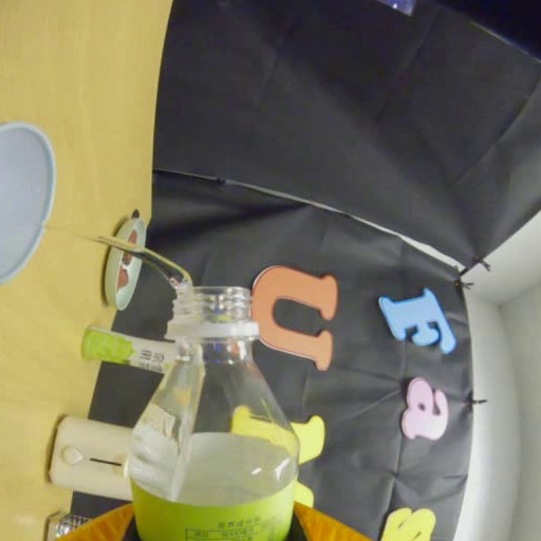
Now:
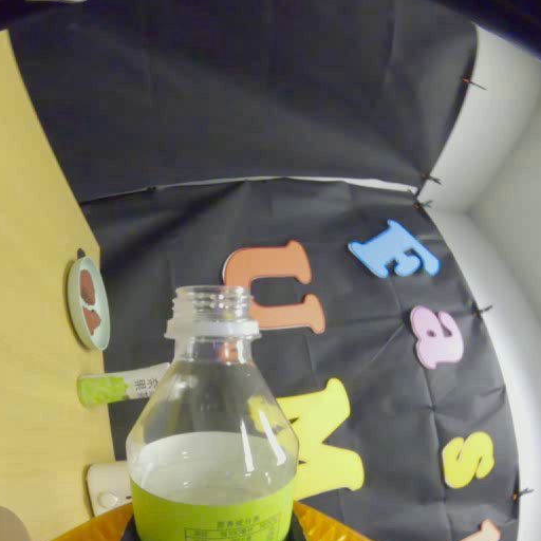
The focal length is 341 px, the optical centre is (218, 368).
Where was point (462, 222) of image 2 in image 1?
[491, 313]
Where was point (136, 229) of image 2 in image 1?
[192, 212]
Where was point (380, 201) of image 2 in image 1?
[426, 268]
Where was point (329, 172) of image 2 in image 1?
[390, 224]
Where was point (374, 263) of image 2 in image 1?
[396, 323]
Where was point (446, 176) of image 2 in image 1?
[497, 265]
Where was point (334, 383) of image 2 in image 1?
[316, 421]
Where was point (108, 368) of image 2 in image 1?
[115, 328]
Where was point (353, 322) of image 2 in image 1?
[355, 371]
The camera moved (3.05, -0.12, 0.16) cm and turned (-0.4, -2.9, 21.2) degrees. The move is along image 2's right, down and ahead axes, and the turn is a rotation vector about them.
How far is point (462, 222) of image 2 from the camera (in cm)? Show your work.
In image 1: (491, 313)
Lens distortion: too large to triangulate
Estimated depth: about 146.8 cm
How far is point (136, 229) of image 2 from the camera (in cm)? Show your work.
In image 1: (192, 212)
Lens distortion: too large to triangulate
Estimated depth: about 96.3 cm
